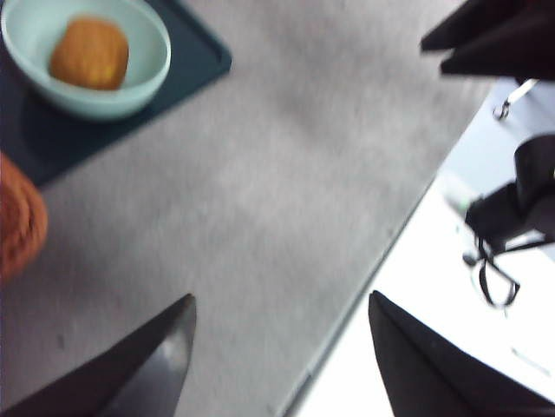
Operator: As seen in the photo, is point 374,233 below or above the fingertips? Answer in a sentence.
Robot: In the photo, point 374,233 is above the fingertips.
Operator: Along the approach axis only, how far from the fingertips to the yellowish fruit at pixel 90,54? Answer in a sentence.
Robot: Measured along the approach axis, the fingertips are short of the yellowish fruit at pixel 90,54 by 9.2 inches.
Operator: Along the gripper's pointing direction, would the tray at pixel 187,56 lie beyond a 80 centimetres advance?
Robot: No
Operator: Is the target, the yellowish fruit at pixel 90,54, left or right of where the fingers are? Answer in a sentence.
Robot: To reach the yellowish fruit at pixel 90,54, the hand has to go left.
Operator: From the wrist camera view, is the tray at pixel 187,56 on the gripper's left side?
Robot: Yes
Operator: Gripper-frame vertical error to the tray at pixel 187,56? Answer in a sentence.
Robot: The up/down move of the end effector in its own frame that lines it up with the tray at pixel 187,56 is 3.0 inches up.
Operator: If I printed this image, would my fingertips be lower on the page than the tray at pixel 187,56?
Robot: Yes.
